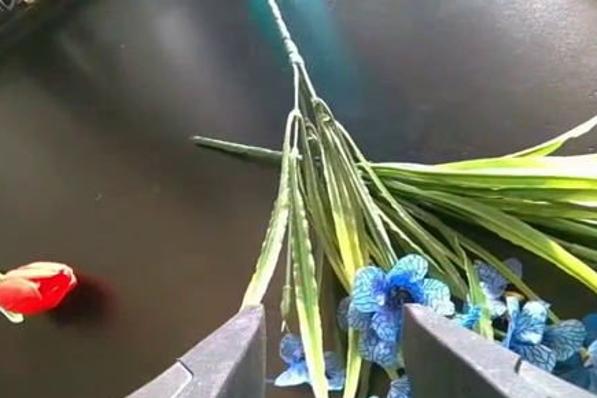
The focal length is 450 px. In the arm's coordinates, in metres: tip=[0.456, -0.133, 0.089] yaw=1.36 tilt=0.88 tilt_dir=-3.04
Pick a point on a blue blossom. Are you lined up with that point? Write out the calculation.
Blue blossom: at (562, 336)
Spot straight below the gripper: (403, 383)
Gap right in the image ≈ 0.060 m
Gap up in the image ≈ 0.011 m
Image right, in the arm's axes = (cos(yaw), sin(yaw)) = (cos(1.36), sin(1.36)) = (0.209, 0.978)
Image up, in the arm's axes = (-sin(yaw), cos(yaw)) = (-0.978, 0.209)
Move = gap right · image right + gap up · image up = 0.060 · (0.209, 0.978) + 0.011 · (-0.978, 0.209) = (0.002, 0.061) m
New position = tip + move = (0.456, -0.133) + (0.002, 0.061) = (0.458, -0.072) m
Length of the move = √(0.002² + 0.061²) = 0.061 m
Lined up (within 0.02 m)? 0.061 ≥ 0.02, so no
